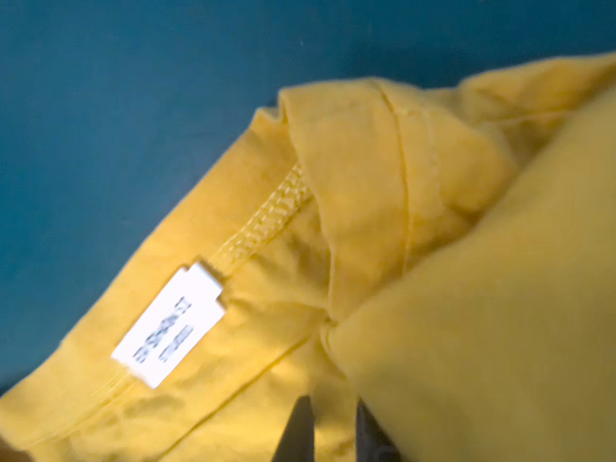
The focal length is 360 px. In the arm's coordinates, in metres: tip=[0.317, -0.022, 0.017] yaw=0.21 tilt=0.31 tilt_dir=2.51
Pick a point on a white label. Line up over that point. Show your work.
White label: at (182, 315)
Spot straight below the gripper: (334, 381)
Offset right in the image: about -0.044 m
Offset up in the image: about 0.013 m
Image right, in the arm's axes = (cos(yaw), sin(yaw)) = (cos(0.21), sin(0.21)) = (0.978, 0.208)
Image up, in the arm's axes = (-sin(yaw), cos(yaw)) = (-0.208, 0.978)
Move = offset right * image right + offset up * image up = -0.044 * (0.978, 0.208) + 0.013 * (-0.208, 0.978) = (-0.046, 0.004) m
Target = tip + move = (0.317, -0.022) + (-0.046, 0.004) = (0.271, -0.018) m
Length of the move = sqrt((-0.046)^2 + 0.004^2) = 0.046 m
Lined up before the move (within 0.02 m)? 0.046 >= 0.02, so no
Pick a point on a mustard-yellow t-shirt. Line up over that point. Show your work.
Mustard-yellow t-shirt: at (444, 244)
Spot straight below the gripper: (334, 381)
Offset right in the image: about 0.025 m
Offset up in the image: about 0.041 m
Image right, in the arm's axes = (cos(yaw), sin(yaw)) = (cos(0.21), sin(0.21)) = (0.978, 0.208)
Image up, in the arm's axes = (-sin(yaw), cos(yaw)) = (-0.208, 0.978)
Move = offset right * image right + offset up * image up = 0.025 * (0.978, 0.208) + 0.041 * (-0.208, 0.978) = (0.016, 0.045) m
Target = tip + move = (0.317, -0.022) + (0.016, 0.045) = (0.333, 0.023) m
Length of the move = sqrt(0.016^2 + 0.045^2) = 0.048 m
Lined up before the move (within 0.02 m)? 0.048 >= 0.02, so no
